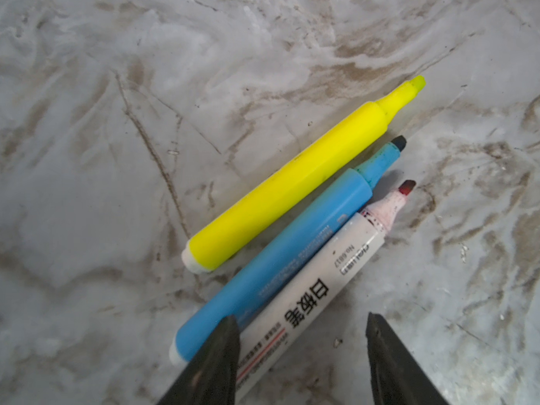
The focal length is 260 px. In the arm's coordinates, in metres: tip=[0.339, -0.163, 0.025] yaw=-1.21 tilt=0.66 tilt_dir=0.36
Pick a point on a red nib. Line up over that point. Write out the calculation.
Red nib: pixel (407, 187)
Going straight down, the gripper lands at: (306, 326)
Offset right in the image ≈ 0.045 m
Offset up in the image ≈ 0.050 m
Image right, in the arm's axes = (cos(yaw), sin(yaw)) = (cos(-1.21), sin(-1.21)) = (0.353, -0.936)
Image up, in the arm's axes = (-sin(yaw), cos(yaw)) = (0.936, 0.353)
Move = offset right * image right + offset up * image up = 0.045 * (0.353, -0.936) + 0.050 * (0.936, 0.353) = (0.063, -0.024) m
New position = tip + move = (0.339, -0.163) + (0.063, -0.024) = (0.402, -0.187) m
Distance to move = sqrt(0.063^2 + (-0.024)^2) = 0.067 m
Lined up before the move (within 0.02 m)? 0.067 >= 0.02, so no
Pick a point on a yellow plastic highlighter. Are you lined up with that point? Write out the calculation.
Yellow plastic highlighter: pixel (301, 176)
Going straight down, the gripper lands at: (306, 326)
Offset right in the image ≈ -0.001 m
Offset up in the image ≈ 0.053 m
Image right, in the arm's axes = (cos(yaw), sin(yaw)) = (cos(-1.21), sin(-1.21)) = (0.353, -0.936)
Image up, in the arm's axes = (-sin(yaw), cos(yaw)) = (0.936, 0.353)
Move = offset right * image right + offset up * image up = -0.001 * (0.353, -0.936) + 0.053 * (0.936, 0.353) = (0.049, 0.020) m
New position = tip + move = (0.339, -0.163) + (0.049, 0.020) = (0.388, -0.143) m
Distance to move = sqrt(0.049^2 + 0.020^2) = 0.053 m
Lined up (within 0.02 m)? 0.053 >= 0.02, so no
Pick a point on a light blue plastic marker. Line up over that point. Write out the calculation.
Light blue plastic marker: pixel (281, 257)
Going straight down, the gripper lands at: (306, 326)
Offset right in the image ≈ -0.009 m
Offset up in the image ≈ 0.024 m
Image right, in the arm's axes = (cos(yaw), sin(yaw)) = (cos(-1.21), sin(-1.21)) = (0.353, -0.936)
Image up, in the arm's axes = (-sin(yaw), cos(yaw)) = (0.936, 0.353)
Move = offset right * image right + offset up * image up = -0.009 * (0.353, -0.936) + 0.024 * (0.936, 0.353) = (0.019, 0.017) m
New position = tip + move = (0.339, -0.163) + (0.019, 0.017) = (0.358, -0.146) m
Distance to move = sqrt(0.019^2 + 0.017^2) = 0.025 m
Lined up before the move (within 0.02 m)? 0.025 >= 0.02, so no
